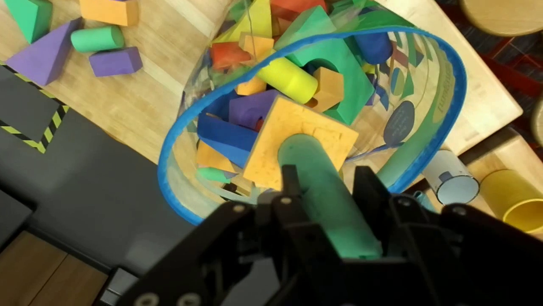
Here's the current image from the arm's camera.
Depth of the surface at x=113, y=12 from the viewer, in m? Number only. 0.492
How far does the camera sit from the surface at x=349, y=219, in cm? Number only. 13.1
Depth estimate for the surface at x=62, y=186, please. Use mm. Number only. 2132
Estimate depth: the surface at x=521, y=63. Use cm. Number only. 136.7
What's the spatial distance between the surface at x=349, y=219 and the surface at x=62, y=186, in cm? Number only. 248.9
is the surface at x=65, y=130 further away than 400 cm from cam No
